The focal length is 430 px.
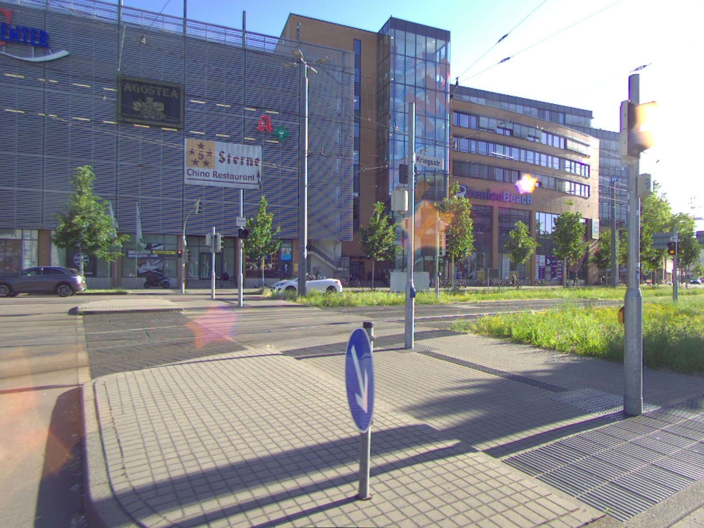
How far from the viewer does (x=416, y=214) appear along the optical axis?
52492 mm

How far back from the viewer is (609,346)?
7454mm

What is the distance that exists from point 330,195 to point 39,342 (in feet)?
128

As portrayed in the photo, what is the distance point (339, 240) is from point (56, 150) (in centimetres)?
2838

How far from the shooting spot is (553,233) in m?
33.3

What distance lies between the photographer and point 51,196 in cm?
3510

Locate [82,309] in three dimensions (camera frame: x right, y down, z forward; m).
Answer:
(-8.57, 1.39, 13.54)

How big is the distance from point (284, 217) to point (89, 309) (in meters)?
29.1

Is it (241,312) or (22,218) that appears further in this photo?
(22,218)

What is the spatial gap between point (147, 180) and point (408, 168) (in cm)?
3563

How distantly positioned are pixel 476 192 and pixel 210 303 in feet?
158

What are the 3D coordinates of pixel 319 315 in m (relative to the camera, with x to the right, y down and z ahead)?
(-1.05, 1.57, 13.80)

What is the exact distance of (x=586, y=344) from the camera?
798cm

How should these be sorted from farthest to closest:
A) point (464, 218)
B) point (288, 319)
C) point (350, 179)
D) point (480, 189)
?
1. point (480, 189)
2. point (350, 179)
3. point (464, 218)
4. point (288, 319)

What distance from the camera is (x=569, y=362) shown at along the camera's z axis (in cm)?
704

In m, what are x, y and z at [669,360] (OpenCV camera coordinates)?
(5.06, 1.48, 7.01)

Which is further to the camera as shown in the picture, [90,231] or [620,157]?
[90,231]

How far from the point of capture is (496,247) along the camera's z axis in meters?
60.2

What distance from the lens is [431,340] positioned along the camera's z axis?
29.1 ft

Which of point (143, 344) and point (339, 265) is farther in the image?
point (339, 265)

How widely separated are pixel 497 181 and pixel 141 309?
2146 inches

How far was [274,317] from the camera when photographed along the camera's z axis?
506 inches

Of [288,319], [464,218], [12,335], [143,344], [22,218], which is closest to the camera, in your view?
[143,344]
